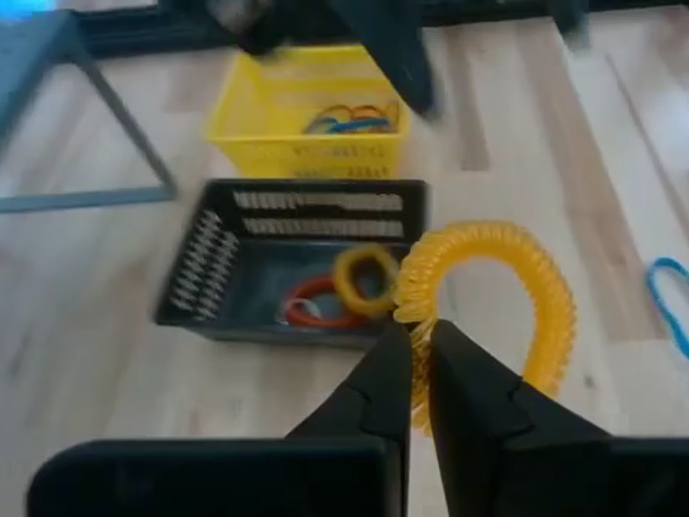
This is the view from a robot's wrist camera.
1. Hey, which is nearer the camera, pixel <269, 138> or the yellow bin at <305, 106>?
pixel <269, 138>
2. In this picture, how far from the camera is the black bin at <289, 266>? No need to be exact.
about 35 cm
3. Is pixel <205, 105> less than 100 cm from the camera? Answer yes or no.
yes
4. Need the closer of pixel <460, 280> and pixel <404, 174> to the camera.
pixel <460, 280>
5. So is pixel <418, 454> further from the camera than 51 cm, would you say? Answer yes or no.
no
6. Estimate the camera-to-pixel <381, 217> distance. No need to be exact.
about 32 cm
